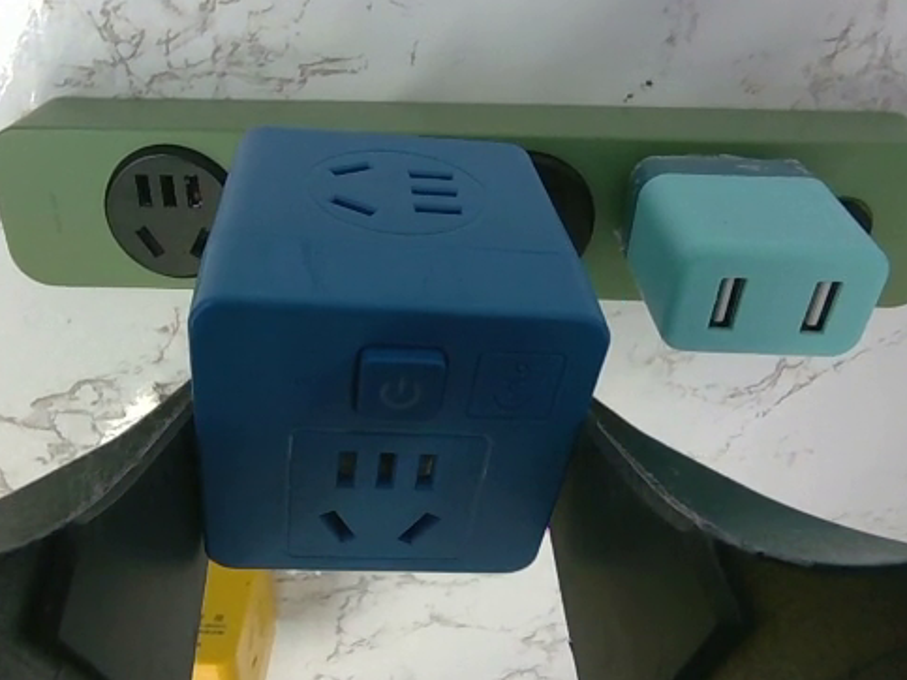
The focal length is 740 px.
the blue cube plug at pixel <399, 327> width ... 58mm
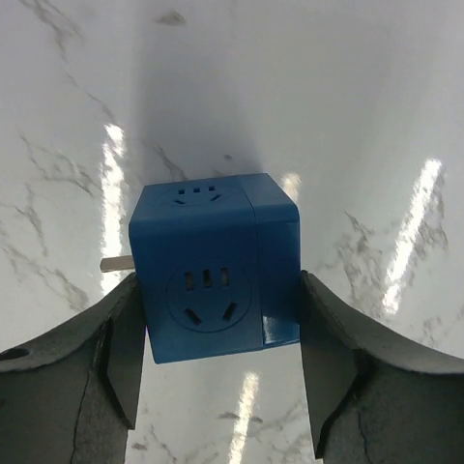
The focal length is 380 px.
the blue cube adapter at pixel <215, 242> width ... 56mm
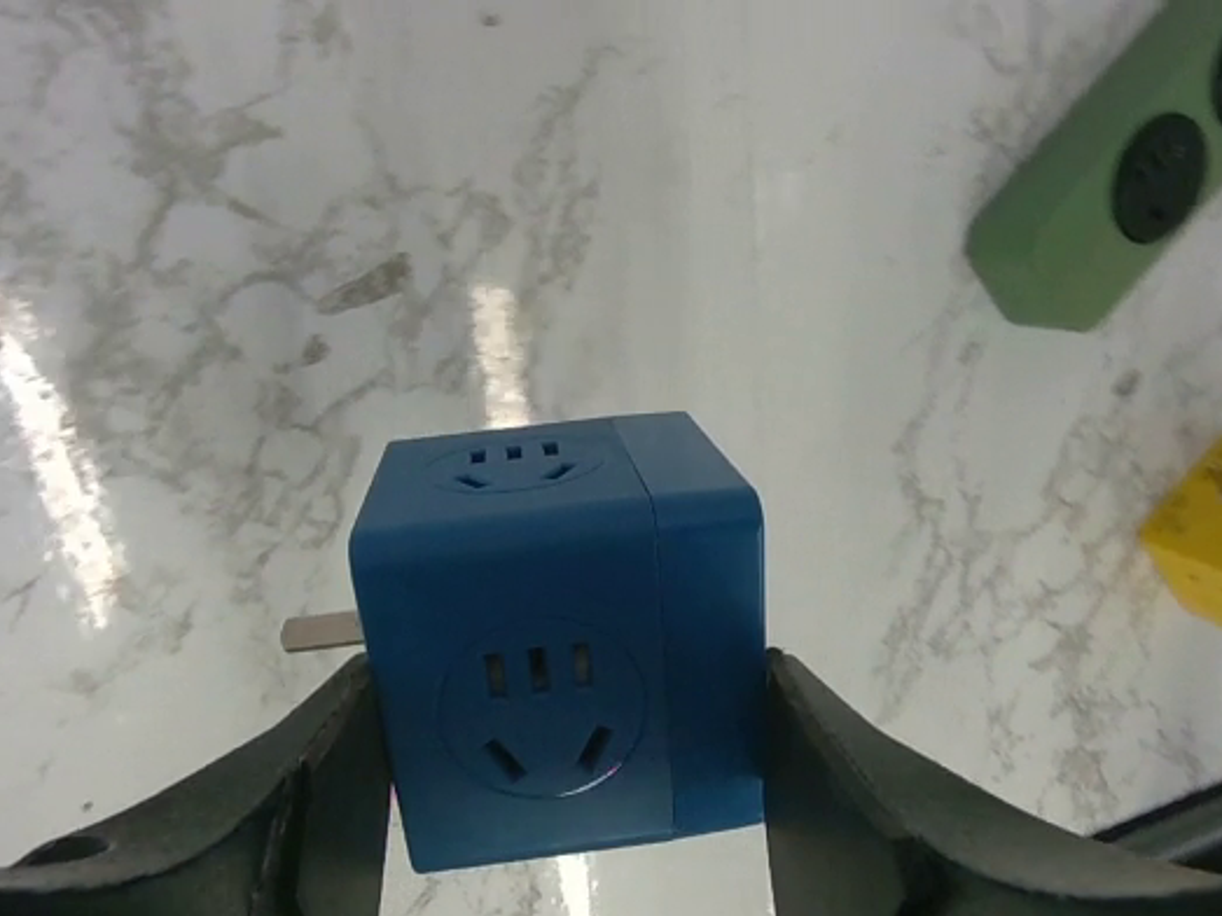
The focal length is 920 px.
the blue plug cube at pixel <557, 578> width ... 56mm
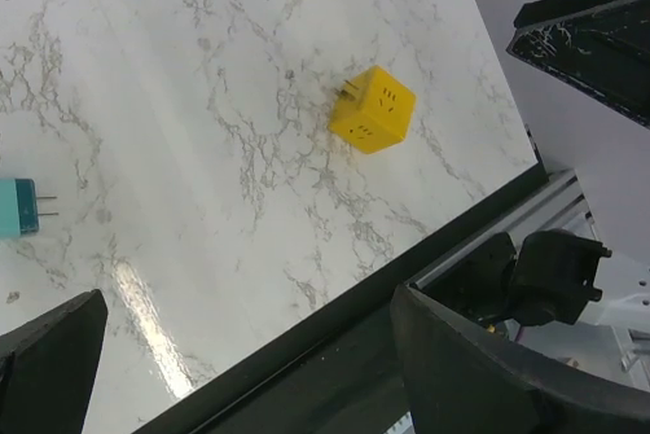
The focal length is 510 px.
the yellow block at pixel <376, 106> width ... 84mm
